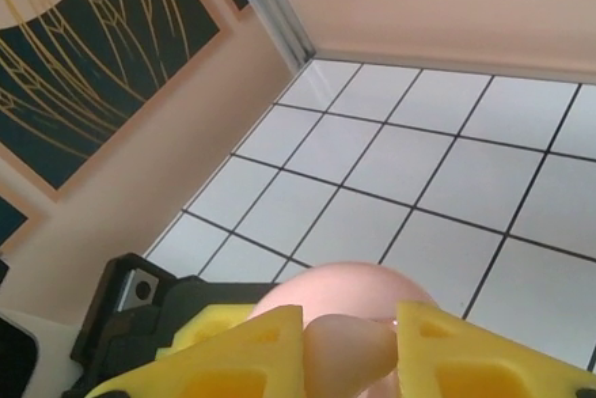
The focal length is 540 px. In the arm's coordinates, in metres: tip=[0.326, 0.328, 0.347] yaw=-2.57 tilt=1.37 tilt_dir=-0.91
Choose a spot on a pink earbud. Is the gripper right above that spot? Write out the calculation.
Pink earbud: at (342, 340)
Going straight down, the gripper lands at: (350, 335)
Error right in the image ≈ 0.002 m
Error up in the image ≈ -0.006 m
Image right, in the arm's axes = (cos(yaw), sin(yaw)) = (cos(-2.57), sin(-2.57)) = (-0.841, -0.541)
Image up, in the arm's axes = (-sin(yaw), cos(yaw)) = (0.541, -0.841)
Move = error right × image right + error up × image up = 0.002 × (-0.841, -0.541) + (-0.006) × (0.541, -0.841) = (-0.005, 0.004) m
Goal = tip + move = (0.326, 0.328) + (-0.005, 0.004) = (0.321, 0.332) m
Distance to move = √((-0.005)² + 0.004²) = 0.006 m
Lined up (within 0.02 m)? 0.006 < 0.02, so yes
